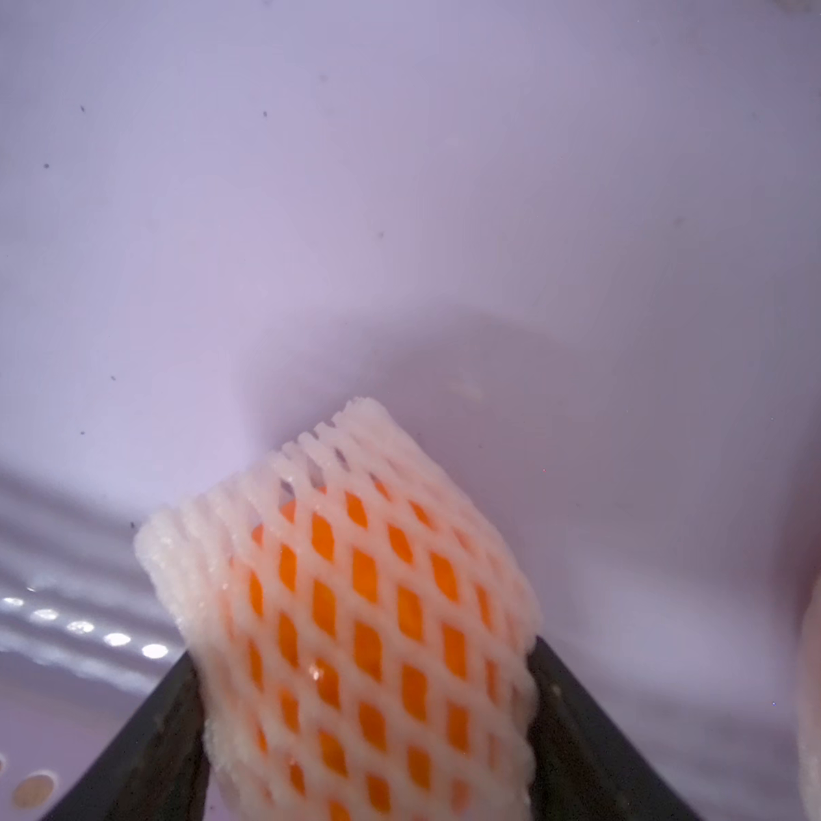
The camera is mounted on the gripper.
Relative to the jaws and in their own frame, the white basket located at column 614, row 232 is 0.057 meters to the right, 0.073 meters up and 0.053 meters forward.
